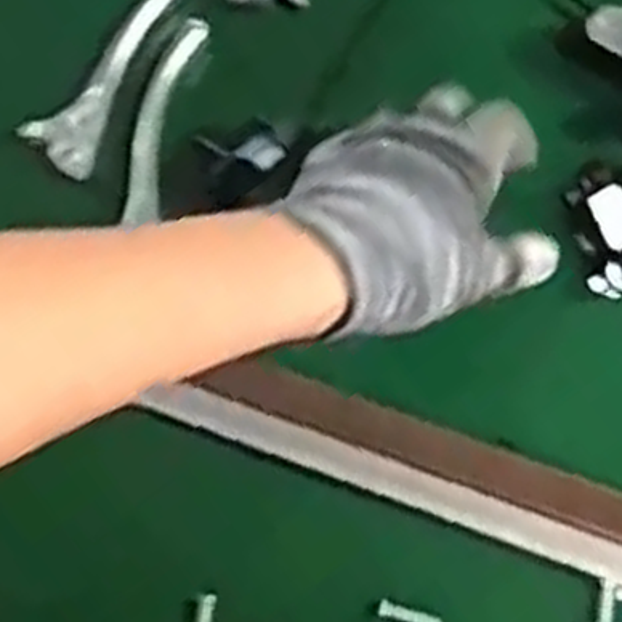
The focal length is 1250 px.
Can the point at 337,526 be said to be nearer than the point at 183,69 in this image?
Yes

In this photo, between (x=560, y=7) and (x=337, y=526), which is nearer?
(x=337, y=526)

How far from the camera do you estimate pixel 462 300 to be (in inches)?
18.24

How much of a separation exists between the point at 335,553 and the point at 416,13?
0.292 m

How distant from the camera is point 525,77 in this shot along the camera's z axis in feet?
2.111

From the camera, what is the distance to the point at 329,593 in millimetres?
559

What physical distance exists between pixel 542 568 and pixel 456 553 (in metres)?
0.040

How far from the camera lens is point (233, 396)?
57.8 cm

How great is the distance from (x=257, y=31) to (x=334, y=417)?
8.99 inches

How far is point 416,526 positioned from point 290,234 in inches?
8.15

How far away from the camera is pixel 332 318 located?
1.377 feet

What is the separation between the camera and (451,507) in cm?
56.9

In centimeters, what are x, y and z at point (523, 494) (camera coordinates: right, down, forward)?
(9.8, 8.4, 56.6)

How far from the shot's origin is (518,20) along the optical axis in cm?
65.1

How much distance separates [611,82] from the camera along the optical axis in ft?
2.029

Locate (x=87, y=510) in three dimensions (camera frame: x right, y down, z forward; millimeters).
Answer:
(-102, 92, 584)

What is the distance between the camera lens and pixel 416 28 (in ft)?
2.184

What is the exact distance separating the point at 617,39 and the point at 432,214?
0.213 m

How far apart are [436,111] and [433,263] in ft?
0.284

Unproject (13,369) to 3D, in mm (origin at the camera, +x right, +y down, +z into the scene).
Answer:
(-81, 16, 348)
